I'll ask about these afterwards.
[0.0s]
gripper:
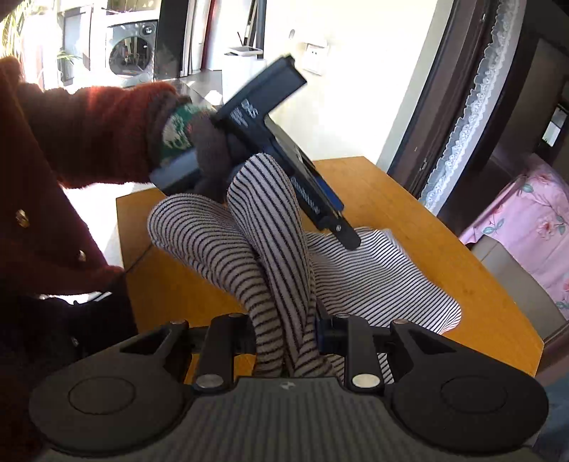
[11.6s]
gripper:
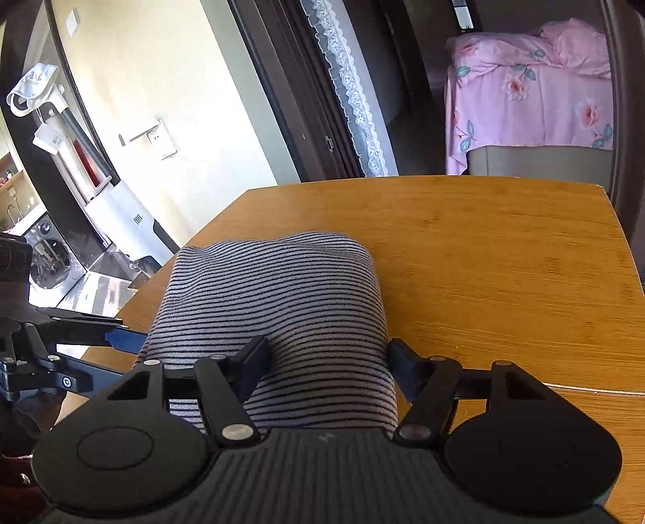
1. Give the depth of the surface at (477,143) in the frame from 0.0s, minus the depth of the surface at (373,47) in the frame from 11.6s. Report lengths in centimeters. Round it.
-131 centimeters
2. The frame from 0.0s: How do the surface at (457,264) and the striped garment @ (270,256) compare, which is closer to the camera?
the striped garment @ (270,256)
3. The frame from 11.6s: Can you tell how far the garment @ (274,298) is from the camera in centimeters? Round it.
16 centimeters
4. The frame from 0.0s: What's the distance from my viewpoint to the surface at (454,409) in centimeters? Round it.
4 centimeters
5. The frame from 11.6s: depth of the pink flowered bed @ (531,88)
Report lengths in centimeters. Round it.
71 centimeters
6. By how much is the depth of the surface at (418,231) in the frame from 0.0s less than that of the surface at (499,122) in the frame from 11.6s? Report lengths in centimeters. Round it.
43 centimeters
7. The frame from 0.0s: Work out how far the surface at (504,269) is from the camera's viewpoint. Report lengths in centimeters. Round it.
98 centimeters
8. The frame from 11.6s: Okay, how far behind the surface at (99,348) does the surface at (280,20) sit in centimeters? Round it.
19 centimeters
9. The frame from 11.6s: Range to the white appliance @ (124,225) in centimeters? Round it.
70 centimeters
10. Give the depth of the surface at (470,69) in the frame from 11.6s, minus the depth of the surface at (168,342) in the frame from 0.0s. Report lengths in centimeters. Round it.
70 centimeters
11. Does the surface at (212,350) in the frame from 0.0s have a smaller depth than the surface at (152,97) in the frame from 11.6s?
yes
